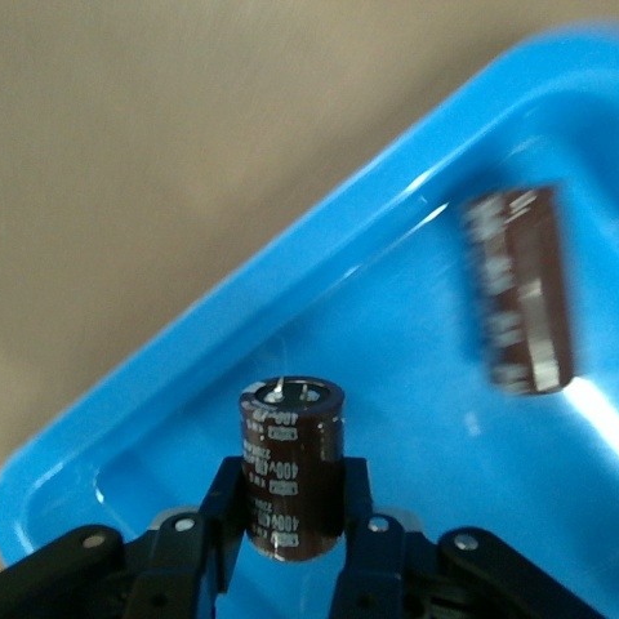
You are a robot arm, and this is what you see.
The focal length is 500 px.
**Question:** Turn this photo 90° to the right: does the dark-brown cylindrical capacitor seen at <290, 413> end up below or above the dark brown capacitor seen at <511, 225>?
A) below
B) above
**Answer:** B) above

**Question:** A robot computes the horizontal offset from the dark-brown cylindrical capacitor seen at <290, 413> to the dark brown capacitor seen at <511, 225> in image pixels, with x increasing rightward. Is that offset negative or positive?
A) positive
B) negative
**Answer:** A) positive

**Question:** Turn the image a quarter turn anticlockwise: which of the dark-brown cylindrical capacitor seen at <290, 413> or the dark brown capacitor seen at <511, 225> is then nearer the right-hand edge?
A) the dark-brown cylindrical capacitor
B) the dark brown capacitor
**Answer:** A) the dark-brown cylindrical capacitor

